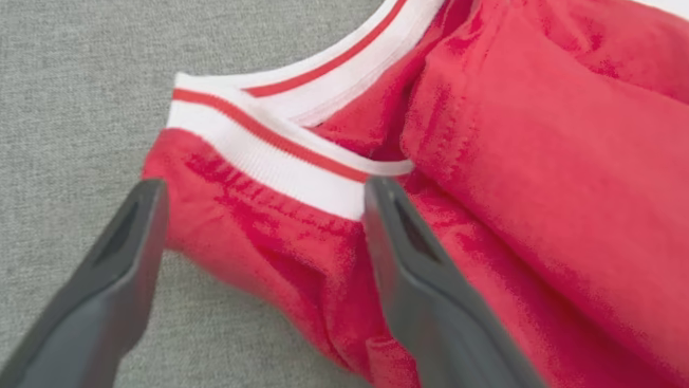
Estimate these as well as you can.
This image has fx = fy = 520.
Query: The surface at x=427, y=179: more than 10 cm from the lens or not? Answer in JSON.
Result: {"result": true}
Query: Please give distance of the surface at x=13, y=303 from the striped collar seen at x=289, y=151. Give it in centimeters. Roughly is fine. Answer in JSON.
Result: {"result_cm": 10}
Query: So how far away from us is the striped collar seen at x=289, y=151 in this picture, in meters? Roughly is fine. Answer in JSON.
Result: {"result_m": 0.14}
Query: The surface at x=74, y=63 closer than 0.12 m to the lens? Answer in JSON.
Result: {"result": false}
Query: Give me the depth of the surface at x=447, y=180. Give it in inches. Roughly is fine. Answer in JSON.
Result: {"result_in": 6}
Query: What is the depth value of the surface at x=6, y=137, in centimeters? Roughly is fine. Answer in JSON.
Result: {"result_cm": 16}
